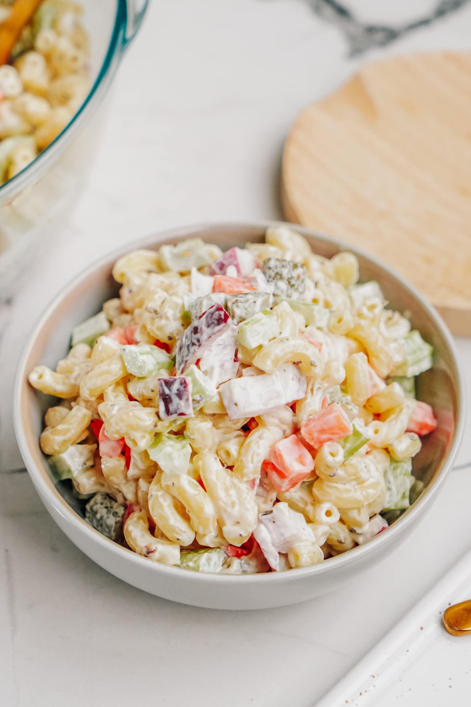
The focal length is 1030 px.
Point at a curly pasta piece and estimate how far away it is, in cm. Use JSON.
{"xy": [228, 498], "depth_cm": 32.6}
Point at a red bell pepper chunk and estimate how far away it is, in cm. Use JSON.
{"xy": [288, 464], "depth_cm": 32.9}
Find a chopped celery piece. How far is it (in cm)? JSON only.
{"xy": [398, 485], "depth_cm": 35.6}
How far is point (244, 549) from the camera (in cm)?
34.0
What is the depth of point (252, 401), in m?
0.330
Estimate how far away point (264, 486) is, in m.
0.343
